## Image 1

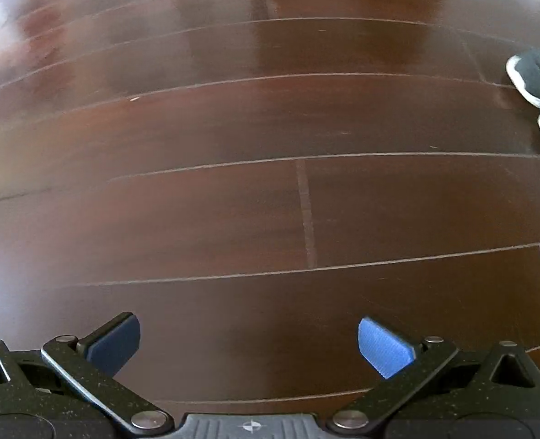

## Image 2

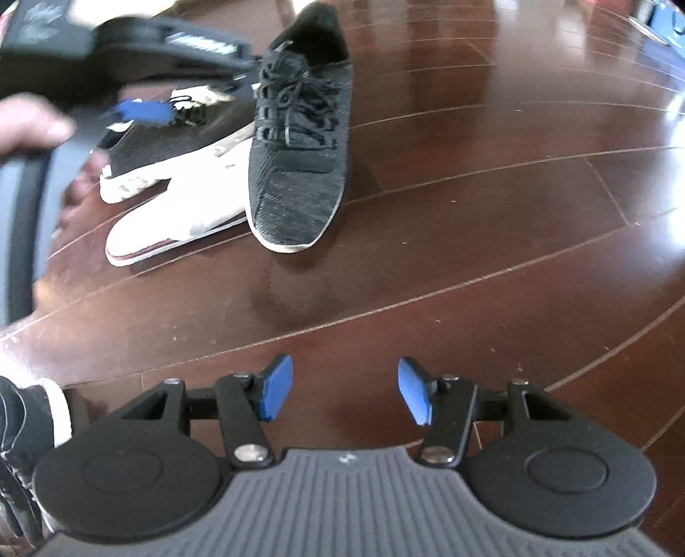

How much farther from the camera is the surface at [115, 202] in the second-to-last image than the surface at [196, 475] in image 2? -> 296 mm
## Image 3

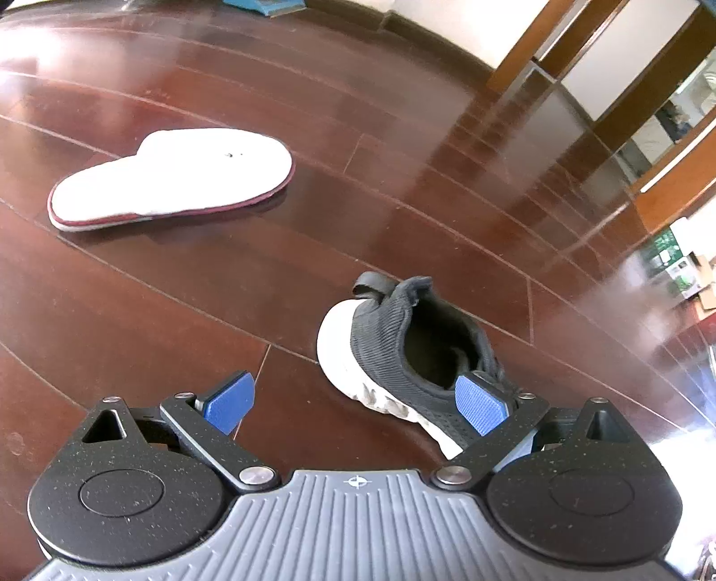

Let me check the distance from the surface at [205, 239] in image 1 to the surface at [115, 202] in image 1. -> 112 mm
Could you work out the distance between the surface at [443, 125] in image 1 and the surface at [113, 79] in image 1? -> 428 mm
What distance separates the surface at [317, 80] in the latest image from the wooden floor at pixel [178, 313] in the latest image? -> 480 mm
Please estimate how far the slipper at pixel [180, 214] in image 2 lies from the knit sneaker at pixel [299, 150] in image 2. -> 148 mm
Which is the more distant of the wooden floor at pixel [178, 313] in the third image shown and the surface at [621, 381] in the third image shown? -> the surface at [621, 381] in the third image shown
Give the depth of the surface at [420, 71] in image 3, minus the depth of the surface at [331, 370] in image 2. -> 474 mm
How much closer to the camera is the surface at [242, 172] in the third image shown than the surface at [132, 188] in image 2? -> 56 mm
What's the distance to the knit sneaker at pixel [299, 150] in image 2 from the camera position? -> 270 mm
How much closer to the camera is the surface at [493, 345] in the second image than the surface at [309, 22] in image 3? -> 428 mm
